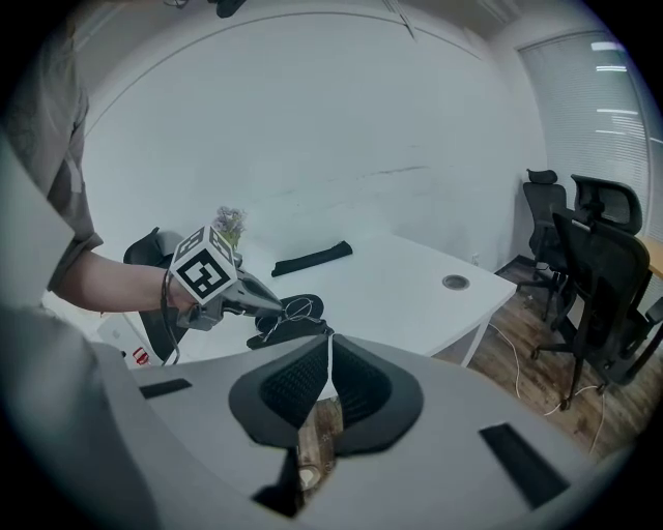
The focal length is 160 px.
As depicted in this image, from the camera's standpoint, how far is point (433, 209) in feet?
2.53

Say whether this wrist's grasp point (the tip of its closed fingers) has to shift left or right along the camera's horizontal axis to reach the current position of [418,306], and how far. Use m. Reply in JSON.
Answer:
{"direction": "right", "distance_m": 0.182}

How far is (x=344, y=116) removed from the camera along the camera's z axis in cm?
54.0

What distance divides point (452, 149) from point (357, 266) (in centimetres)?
91.8

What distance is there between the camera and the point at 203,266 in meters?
0.16

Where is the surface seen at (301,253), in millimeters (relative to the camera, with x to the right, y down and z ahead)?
(-144, -38, 712)

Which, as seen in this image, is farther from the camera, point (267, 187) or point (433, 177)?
point (433, 177)

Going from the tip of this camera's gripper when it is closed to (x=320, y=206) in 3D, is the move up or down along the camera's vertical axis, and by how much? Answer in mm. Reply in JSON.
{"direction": "up", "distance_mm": 292}

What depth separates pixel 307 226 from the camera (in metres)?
0.68

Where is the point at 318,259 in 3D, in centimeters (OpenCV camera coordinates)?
(-6.1, -0.8, 64.7)

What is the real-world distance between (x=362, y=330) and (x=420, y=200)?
2.493 ft

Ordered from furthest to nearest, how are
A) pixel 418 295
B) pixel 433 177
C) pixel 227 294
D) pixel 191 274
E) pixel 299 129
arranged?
pixel 433 177 → pixel 299 129 → pixel 418 295 → pixel 227 294 → pixel 191 274

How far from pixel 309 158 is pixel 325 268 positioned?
0.46 meters

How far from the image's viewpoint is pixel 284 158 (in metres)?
0.56

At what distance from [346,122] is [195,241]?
74.0 cm

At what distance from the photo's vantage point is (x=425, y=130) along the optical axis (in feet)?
2.00

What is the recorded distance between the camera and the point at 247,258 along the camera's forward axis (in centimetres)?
66.6

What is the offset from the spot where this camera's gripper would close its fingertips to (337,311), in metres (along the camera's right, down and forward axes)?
(0.016, 0.063, 0.247)

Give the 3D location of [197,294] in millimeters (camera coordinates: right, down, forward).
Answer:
(-179, 44, 166)

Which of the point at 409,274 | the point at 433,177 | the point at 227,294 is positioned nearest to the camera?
the point at 227,294

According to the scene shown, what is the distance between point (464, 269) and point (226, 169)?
3.005 ft

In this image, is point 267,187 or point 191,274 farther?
point 267,187

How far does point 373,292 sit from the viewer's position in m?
0.38

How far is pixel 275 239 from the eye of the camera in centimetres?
66.7

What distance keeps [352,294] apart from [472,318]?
10.65 inches

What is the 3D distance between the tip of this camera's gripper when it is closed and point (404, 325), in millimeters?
220

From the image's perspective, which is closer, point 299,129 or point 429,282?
point 429,282
